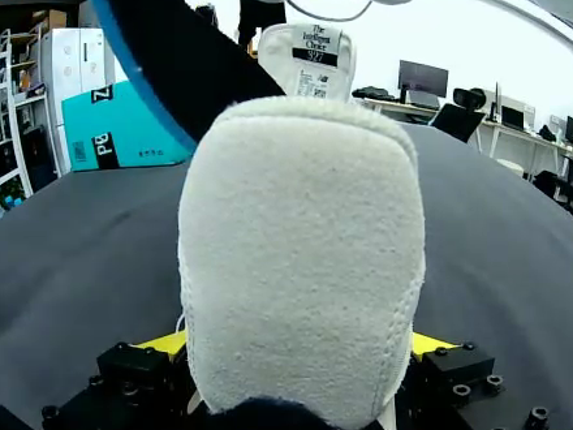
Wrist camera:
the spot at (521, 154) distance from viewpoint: 2.79 m.
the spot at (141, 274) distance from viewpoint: 0.18 m.
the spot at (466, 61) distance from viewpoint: 2.44 m.
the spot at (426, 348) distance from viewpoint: 0.08 m.
